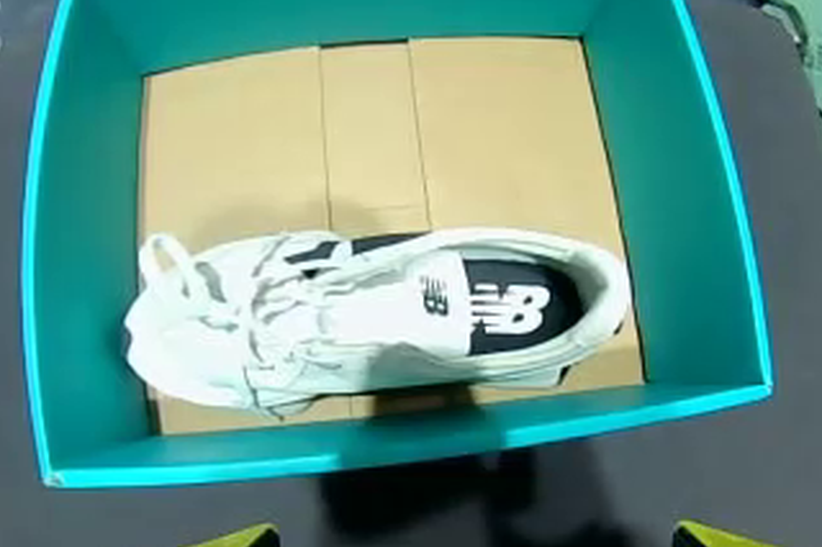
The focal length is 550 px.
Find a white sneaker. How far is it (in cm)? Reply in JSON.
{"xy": [268, 324], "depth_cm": 26.2}
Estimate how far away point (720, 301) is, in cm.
28.7
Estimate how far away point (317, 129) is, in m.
0.355
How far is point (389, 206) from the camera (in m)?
0.362
